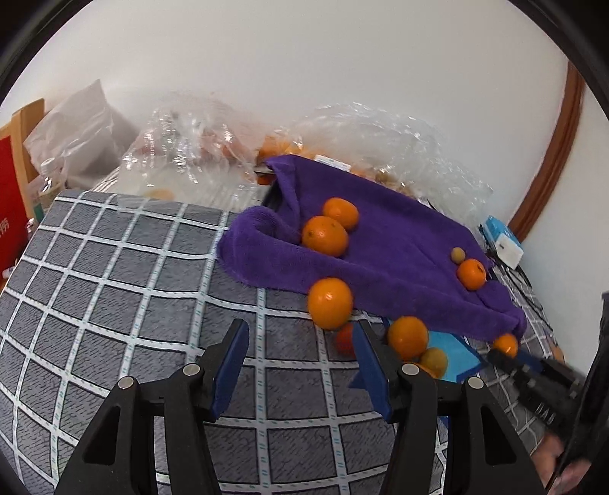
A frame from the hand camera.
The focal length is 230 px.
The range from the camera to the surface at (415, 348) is 0.146 m.
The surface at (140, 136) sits 0.198 m from the camera.
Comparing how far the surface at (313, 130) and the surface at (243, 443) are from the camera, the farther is the surface at (313, 130).
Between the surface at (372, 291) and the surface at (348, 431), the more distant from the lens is the surface at (372, 291).
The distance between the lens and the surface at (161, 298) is 0.139 m.
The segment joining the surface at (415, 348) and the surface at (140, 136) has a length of 0.348 m.
